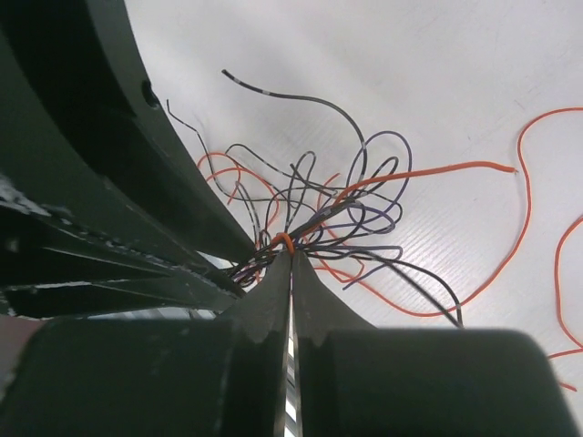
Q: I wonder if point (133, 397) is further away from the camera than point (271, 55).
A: no
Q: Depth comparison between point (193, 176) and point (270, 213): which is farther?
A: point (270, 213)
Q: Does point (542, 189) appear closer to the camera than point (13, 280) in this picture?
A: no
